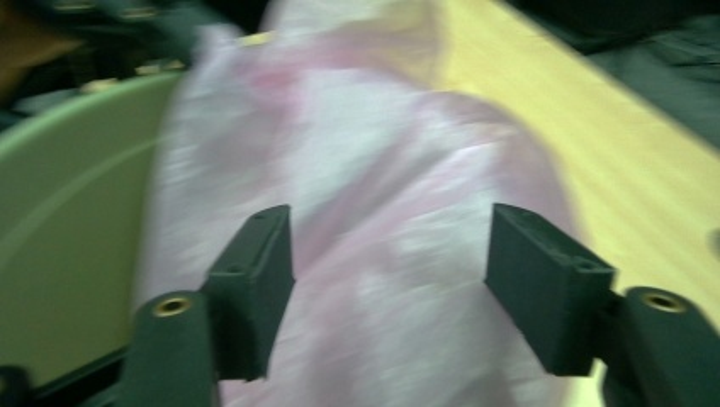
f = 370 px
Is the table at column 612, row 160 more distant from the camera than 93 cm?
No
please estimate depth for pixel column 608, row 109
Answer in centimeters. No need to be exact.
It's about 43 cm away.
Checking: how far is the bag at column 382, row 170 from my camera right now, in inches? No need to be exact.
I'd estimate 6 in.
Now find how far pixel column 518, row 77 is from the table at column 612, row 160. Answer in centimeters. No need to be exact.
I'd say 16 cm.
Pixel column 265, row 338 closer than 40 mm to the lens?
No
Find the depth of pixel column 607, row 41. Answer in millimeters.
1500 mm.
